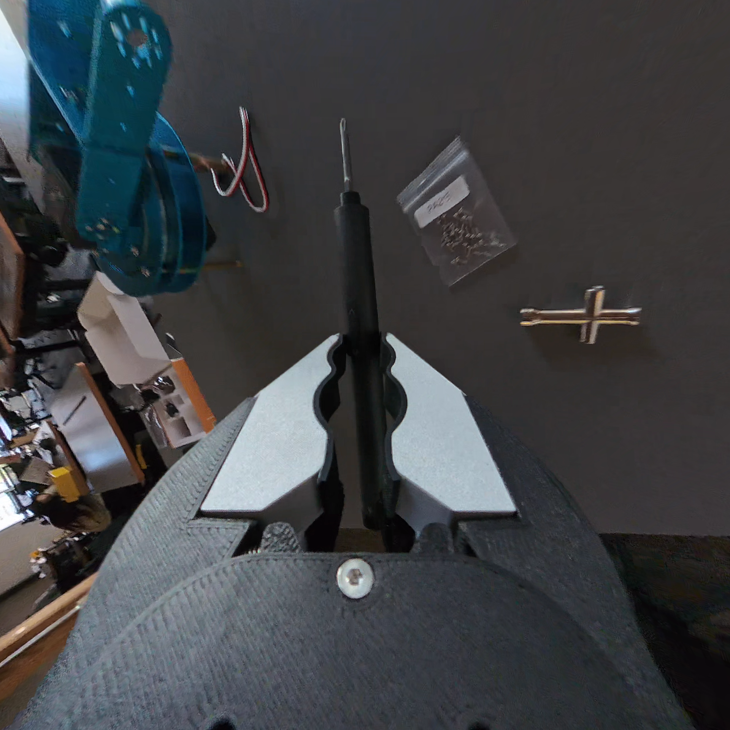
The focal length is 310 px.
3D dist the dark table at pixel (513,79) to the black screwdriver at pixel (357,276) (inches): 4.4
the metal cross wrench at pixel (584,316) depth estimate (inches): 5.6
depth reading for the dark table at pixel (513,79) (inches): 5.3
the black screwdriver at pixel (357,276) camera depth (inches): 5.4
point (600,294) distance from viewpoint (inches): 5.4
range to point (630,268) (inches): 5.3
